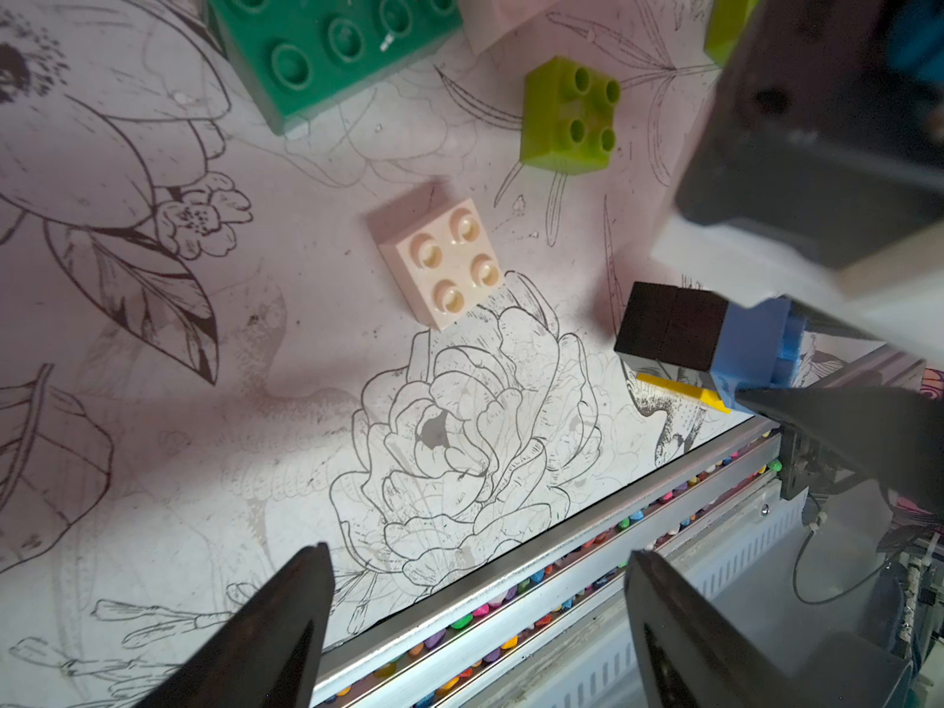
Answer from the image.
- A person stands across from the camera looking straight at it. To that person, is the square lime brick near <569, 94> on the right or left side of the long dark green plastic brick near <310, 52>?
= left
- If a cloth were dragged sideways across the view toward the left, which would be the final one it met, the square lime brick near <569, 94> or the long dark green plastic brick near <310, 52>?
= the long dark green plastic brick
